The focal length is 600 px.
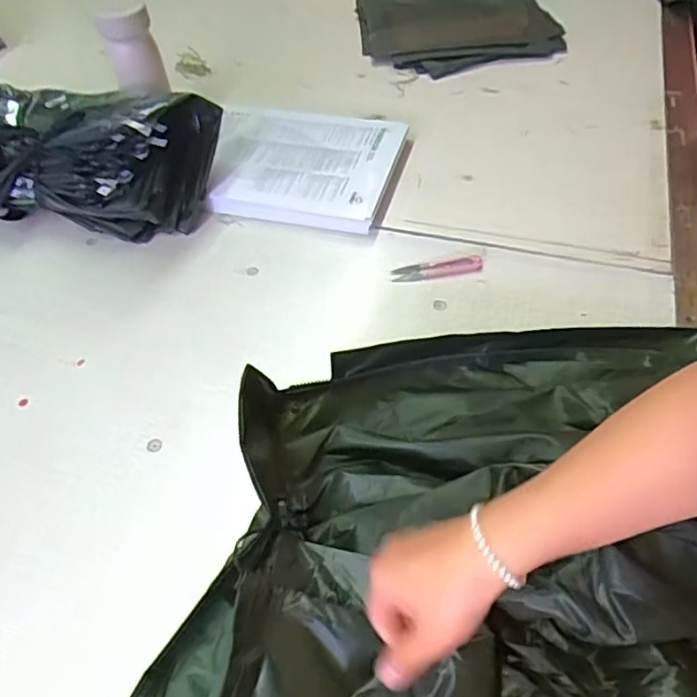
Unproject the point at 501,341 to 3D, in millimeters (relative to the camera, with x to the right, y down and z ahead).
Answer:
(152, -7, 591)

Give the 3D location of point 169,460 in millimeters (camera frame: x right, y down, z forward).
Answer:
(-165, 103, 550)

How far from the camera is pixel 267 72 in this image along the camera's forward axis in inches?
40.25

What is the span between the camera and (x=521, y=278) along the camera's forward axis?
664 mm

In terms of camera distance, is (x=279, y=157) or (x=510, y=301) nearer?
(x=510, y=301)

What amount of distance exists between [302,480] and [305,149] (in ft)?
1.553

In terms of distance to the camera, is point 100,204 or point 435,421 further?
point 100,204

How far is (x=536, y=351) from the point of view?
591mm

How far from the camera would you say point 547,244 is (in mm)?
696

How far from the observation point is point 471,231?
2.360 feet

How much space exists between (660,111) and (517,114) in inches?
8.74

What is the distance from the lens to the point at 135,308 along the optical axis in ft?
2.240

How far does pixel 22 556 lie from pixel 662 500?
47.5cm

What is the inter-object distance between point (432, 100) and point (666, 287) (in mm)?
482

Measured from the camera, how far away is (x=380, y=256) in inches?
27.42

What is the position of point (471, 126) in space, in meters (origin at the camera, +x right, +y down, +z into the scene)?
(0.172, -0.311, 0.837)

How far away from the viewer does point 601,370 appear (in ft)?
1.840

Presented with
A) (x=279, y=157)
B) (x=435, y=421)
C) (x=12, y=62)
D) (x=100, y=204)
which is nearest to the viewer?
(x=435, y=421)

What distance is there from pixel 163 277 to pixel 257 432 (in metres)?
0.322

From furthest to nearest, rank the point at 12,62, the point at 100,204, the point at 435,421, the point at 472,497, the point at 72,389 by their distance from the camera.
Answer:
the point at 12,62, the point at 100,204, the point at 72,389, the point at 435,421, the point at 472,497

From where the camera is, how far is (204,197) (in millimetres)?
757

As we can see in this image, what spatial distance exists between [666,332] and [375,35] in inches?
28.07

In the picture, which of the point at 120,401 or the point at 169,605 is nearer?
the point at 169,605
